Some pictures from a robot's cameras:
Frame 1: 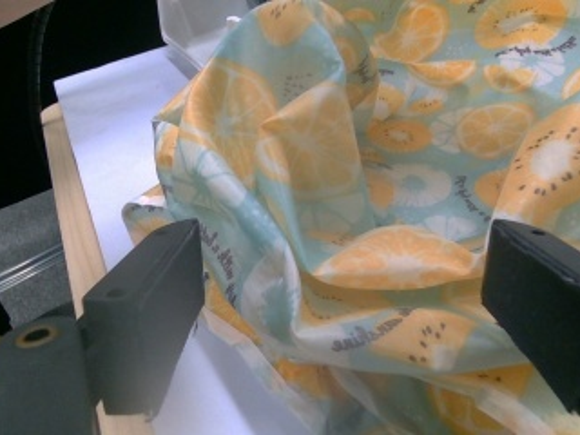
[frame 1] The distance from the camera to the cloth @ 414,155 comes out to 0.251 m.
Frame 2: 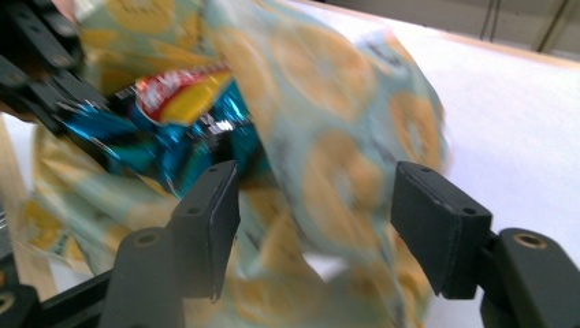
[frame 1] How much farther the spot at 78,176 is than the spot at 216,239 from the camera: 0.225 m.
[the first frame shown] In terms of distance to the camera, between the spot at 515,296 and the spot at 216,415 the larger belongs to the spot at 216,415.
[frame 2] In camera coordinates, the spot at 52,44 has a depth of 0.148 m.
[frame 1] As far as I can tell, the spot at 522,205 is 0.113 m from the camera.
